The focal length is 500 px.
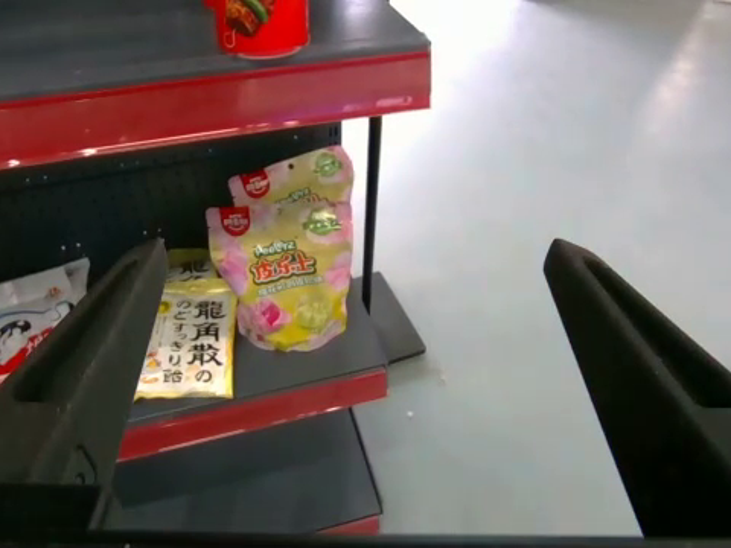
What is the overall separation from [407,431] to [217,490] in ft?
1.462

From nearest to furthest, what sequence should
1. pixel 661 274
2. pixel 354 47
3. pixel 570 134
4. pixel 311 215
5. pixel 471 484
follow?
pixel 354 47 → pixel 311 215 → pixel 471 484 → pixel 661 274 → pixel 570 134

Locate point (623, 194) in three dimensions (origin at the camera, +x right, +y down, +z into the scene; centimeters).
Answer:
(90.4, -28.1, 186.3)

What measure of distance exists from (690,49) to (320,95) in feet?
9.714

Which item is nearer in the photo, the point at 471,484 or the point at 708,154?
the point at 471,484

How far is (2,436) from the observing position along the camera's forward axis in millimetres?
67

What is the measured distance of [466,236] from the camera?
64.46 inches

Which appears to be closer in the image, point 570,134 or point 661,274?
point 661,274

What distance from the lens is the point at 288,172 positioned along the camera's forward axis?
0.638 m

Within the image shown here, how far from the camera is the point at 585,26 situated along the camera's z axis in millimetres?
2709

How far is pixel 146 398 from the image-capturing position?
23.69 inches

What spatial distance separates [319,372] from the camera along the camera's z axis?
65.9cm

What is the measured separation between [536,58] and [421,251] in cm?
142.5

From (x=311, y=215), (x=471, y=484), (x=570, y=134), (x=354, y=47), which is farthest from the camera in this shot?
(x=570, y=134)

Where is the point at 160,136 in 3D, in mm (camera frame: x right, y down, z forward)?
(-136, -91, 321)

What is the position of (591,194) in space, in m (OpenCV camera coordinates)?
(0.788, -0.280, 1.844)

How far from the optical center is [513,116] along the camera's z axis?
210.1cm

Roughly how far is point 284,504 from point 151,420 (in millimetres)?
437

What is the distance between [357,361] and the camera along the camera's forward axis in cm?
67.5

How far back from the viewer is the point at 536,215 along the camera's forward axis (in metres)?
1.741

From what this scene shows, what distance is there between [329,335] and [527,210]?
4.114 feet

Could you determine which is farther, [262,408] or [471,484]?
[471,484]

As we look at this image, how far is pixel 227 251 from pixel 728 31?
3.224 metres
